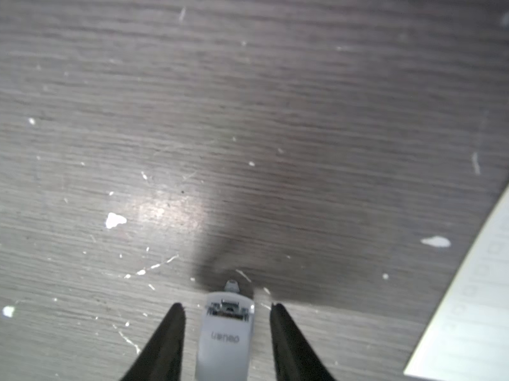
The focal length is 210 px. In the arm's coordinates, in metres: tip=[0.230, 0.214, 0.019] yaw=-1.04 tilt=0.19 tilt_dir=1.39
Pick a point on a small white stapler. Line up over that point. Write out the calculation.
Small white stapler: pixel (225, 337)
Spot straight below the gripper: (235, 313)
Gap right in the image ≈ -0.003 m
Gap up in the image ≈ 0.002 m
Image right, in the arm's axes = (cos(yaw), sin(yaw)) = (cos(-1.04), sin(-1.04)) = (0.506, -0.862)
Image up, in the arm's axes = (-sin(yaw), cos(yaw)) = (0.862, 0.506)
Move = gap right × image right + gap up × image up = -0.003 × (0.506, -0.862) + 0.002 × (0.862, 0.506) = (0.000, 0.004) m
Goal = tip + move = (0.230, 0.214) + (0.000, 0.004) = (0.230, 0.218) m
Distance to move = √(0.000² + 0.004²) = 0.004 m
Lined up already (within 0.02 m)? 0.004 < 0.02, so yes
